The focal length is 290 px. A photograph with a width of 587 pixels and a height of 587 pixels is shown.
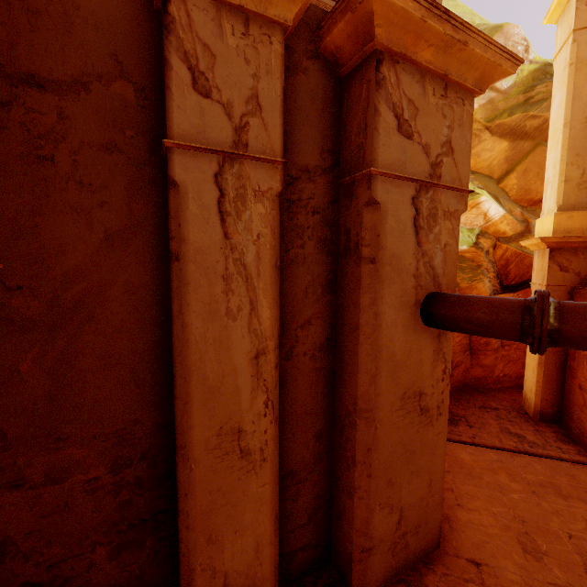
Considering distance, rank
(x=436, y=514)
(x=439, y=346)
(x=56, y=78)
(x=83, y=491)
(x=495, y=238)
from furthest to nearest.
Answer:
(x=495, y=238), (x=436, y=514), (x=439, y=346), (x=83, y=491), (x=56, y=78)

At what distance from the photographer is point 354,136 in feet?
12.3

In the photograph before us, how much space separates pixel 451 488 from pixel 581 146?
945 centimetres

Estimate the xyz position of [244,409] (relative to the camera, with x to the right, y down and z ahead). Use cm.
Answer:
(-55, 130, 329)

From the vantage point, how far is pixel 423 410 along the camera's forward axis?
436 cm

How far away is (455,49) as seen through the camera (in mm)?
3643

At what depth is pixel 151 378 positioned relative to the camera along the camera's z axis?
3168 mm

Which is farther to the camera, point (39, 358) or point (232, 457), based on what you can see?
point (232, 457)

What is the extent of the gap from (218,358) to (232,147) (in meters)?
2.19

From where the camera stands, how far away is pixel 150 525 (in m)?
3.30

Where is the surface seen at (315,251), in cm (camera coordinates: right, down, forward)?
(30, -56, 397)

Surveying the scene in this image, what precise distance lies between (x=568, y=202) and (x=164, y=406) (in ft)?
36.2

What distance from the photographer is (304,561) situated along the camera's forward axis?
4348 millimetres

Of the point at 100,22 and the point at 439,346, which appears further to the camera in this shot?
the point at 439,346

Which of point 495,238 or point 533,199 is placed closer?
point 495,238

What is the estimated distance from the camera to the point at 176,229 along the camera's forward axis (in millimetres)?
2869

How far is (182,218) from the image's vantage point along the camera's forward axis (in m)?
2.85

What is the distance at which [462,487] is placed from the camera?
6211 mm

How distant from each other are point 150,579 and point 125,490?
3.89 ft

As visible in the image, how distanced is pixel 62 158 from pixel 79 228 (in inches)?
24.8

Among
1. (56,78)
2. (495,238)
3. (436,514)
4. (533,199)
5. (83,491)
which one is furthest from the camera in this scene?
(533,199)

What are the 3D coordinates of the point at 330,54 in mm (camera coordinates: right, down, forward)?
(472, -3035, 3729)

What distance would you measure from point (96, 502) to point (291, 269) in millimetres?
3278
